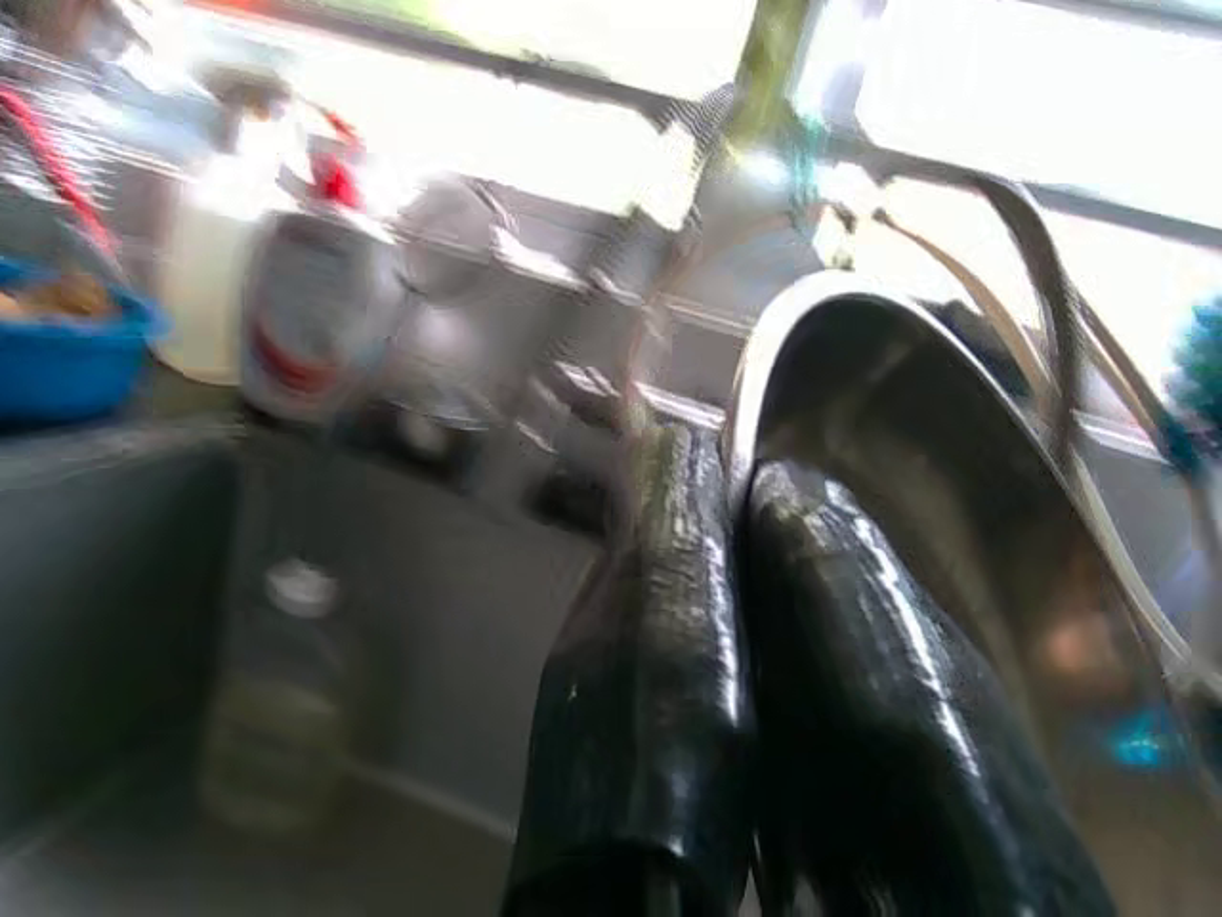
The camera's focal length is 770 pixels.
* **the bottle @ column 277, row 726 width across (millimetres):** 72
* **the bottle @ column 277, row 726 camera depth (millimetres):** 455
